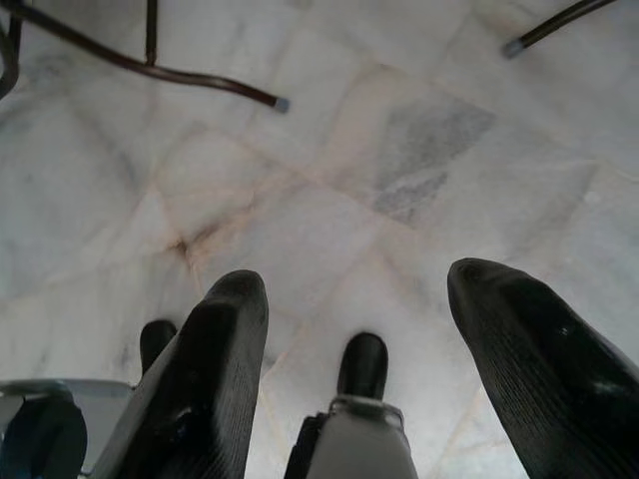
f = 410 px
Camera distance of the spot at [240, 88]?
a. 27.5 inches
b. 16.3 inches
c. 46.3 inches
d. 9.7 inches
a
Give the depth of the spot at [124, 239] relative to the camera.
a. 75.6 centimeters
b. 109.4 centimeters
a
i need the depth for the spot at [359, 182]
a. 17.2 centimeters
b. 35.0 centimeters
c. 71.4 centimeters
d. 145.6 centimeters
c
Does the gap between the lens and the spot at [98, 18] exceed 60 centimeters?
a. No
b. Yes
b
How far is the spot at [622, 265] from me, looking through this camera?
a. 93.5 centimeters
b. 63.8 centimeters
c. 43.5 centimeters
b
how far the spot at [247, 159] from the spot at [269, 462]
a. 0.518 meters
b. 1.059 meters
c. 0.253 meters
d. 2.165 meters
a
